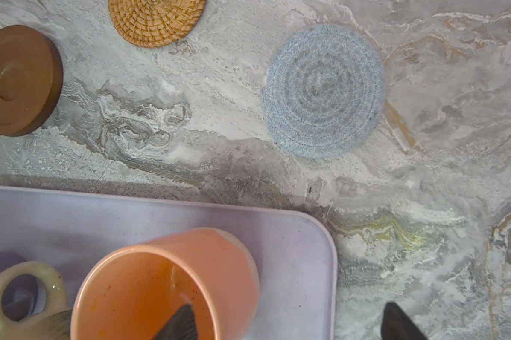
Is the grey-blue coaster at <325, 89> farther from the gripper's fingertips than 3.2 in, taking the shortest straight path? Yes
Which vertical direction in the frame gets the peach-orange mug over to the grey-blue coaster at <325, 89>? up
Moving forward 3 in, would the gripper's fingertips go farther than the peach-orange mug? Yes
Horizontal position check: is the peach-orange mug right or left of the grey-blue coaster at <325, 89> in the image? left
